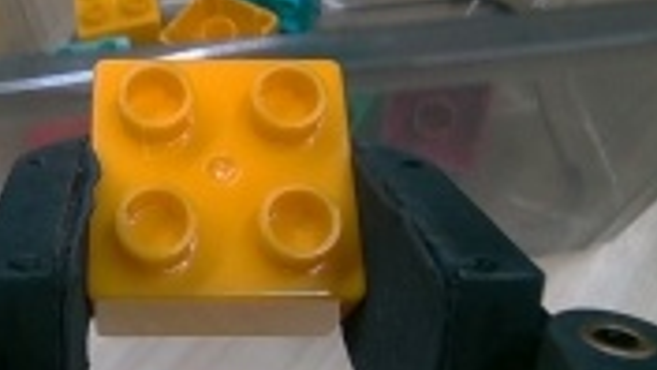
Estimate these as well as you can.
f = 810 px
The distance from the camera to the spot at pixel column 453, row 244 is 8.3 cm.
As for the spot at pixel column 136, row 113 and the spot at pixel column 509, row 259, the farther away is the spot at pixel column 136, row 113.
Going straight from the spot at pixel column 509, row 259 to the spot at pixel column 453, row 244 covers 0.5 cm.
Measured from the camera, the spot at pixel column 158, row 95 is 10.7 cm away.
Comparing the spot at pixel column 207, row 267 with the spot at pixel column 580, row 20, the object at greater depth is the spot at pixel column 580, row 20.
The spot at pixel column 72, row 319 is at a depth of 7.7 cm.
